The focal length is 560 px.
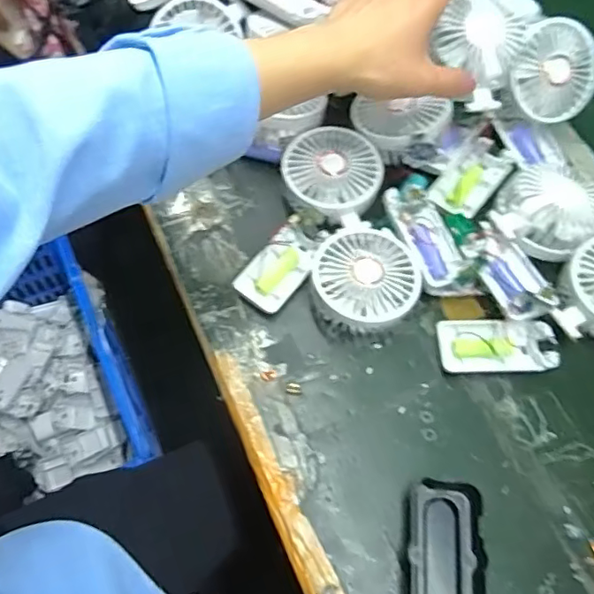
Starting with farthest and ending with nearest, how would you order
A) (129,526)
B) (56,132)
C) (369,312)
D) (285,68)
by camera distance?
(129,526) → (369,312) → (285,68) → (56,132)

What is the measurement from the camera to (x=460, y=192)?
54.5 cm

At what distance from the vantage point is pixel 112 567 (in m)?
0.48

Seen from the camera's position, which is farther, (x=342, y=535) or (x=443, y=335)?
(x=443, y=335)

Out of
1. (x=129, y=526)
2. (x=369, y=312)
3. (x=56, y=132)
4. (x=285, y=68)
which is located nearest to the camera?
(x=56, y=132)

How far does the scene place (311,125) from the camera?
52.7 centimetres

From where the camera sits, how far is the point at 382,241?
0.48 meters

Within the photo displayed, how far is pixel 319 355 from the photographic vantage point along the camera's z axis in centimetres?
47.3

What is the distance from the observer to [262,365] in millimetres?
466

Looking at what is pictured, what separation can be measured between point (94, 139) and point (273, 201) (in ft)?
0.84

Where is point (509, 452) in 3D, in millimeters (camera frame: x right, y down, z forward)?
(166, 123, 446)

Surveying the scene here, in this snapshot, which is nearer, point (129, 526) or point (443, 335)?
point (443, 335)

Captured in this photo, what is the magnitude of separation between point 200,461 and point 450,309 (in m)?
0.32

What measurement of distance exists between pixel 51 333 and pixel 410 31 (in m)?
0.79

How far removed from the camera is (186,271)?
0.50 metres

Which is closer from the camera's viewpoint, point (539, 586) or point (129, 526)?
point (539, 586)

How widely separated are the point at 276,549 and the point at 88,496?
407 millimetres

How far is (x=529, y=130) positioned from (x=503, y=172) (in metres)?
0.05

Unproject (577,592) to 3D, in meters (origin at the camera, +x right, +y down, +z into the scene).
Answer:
(0.200, 0.213, 0.404)

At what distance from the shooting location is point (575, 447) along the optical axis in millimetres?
452

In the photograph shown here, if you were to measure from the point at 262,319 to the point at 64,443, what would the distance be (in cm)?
58.4

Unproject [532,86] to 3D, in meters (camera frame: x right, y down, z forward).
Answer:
(0.209, -0.187, 0.537)

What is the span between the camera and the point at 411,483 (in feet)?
1.41
